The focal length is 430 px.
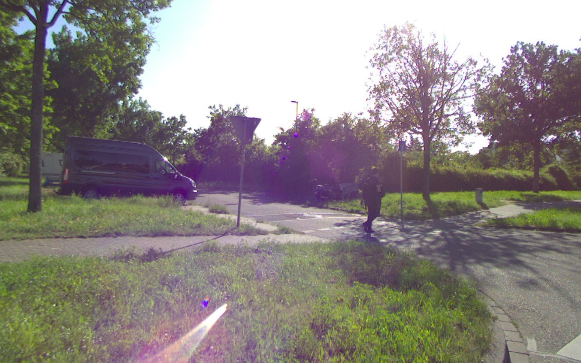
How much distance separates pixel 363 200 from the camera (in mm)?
12506

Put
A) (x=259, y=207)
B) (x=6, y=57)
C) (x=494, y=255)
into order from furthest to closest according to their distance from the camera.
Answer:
(x=259, y=207) > (x=494, y=255) > (x=6, y=57)

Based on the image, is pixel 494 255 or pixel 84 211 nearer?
pixel 494 255

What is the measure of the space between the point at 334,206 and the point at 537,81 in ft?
66.0

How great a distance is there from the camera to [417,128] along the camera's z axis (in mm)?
23082

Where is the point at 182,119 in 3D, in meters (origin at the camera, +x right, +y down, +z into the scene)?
(-13.57, -7.51, 52.50)

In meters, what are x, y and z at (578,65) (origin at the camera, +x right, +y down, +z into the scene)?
(19.23, -7.45, 29.48)

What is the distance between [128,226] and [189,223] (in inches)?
65.6

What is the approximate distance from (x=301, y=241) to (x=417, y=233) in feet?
13.6

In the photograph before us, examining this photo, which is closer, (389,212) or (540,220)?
(540,220)

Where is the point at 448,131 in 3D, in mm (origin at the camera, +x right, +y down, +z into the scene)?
(8971, -2721, 24832)

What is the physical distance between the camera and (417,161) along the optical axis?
36.0 meters

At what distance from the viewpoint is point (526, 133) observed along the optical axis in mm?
27903

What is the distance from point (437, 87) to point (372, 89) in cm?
467

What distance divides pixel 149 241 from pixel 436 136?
67.0 ft

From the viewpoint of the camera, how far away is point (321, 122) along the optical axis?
35.0 metres

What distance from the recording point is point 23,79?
61.5ft

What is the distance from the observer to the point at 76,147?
1698 cm

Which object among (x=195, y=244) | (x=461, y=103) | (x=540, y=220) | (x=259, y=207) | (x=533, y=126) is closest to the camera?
(x=195, y=244)

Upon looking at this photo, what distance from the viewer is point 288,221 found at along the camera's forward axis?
14444 millimetres

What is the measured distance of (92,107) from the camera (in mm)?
30954

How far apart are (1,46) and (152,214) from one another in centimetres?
684

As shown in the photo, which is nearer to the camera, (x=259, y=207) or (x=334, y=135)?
(x=259, y=207)
